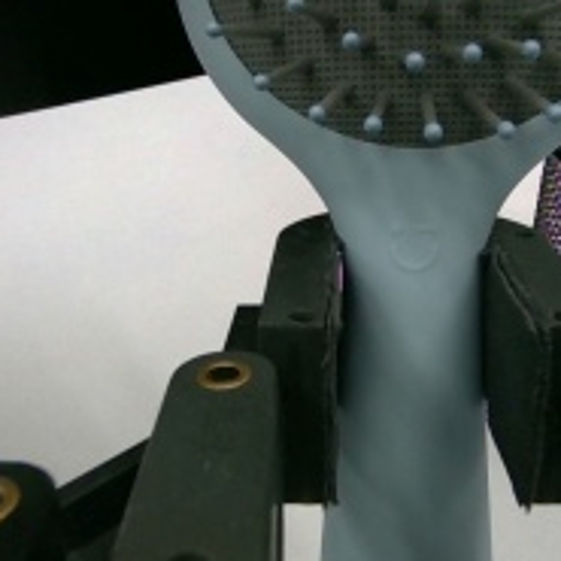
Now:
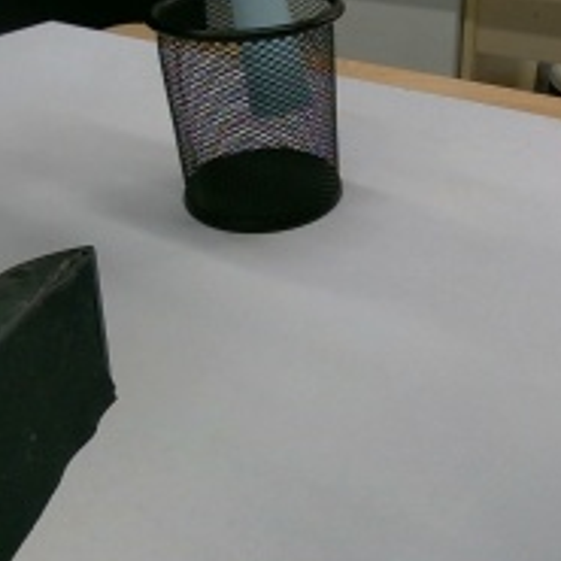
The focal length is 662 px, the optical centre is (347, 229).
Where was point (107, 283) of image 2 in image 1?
hidden
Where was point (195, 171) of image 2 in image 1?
hidden
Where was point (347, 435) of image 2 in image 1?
out of view
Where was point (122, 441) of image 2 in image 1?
out of view
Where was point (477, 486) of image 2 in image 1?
out of view
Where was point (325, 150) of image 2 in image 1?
out of view
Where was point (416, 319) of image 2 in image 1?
out of view
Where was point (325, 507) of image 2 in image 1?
out of view
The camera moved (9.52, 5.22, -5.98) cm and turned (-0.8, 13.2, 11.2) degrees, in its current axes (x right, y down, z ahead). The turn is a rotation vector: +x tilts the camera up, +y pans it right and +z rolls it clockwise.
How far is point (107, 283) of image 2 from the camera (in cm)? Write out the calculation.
Match in image 1: hidden, so can't triangulate
Depth ≈ 28.4 cm
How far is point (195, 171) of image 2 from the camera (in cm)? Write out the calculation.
Match in image 1: hidden, so can't triangulate
Depth ≈ 31.2 cm
